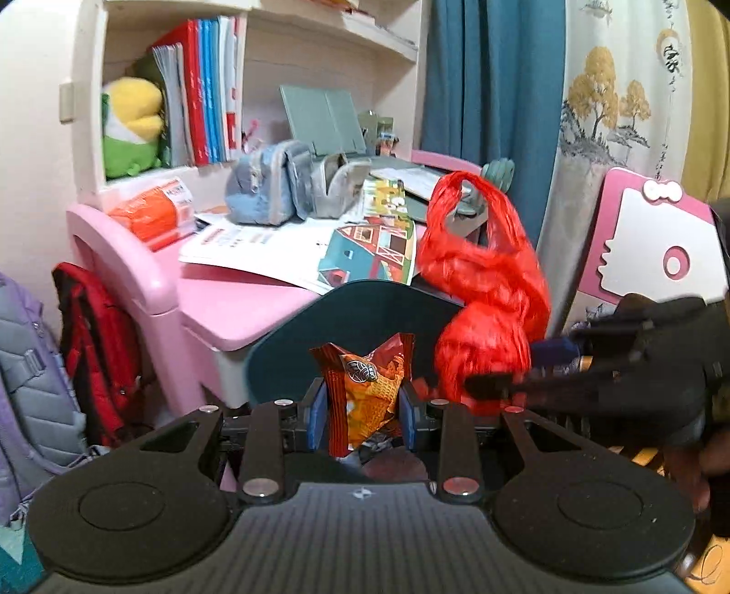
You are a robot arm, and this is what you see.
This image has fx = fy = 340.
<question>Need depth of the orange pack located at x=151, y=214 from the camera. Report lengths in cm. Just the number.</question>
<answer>38.4</answer>
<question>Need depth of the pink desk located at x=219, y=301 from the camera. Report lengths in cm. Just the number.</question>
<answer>31.1</answer>
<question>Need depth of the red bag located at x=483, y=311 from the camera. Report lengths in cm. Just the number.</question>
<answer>20.8</answer>
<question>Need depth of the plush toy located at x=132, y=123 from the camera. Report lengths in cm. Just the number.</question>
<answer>40.5</answer>
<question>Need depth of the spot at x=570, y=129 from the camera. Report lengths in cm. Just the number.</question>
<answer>83.4</answer>
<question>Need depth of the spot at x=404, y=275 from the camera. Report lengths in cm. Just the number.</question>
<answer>40.7</answer>
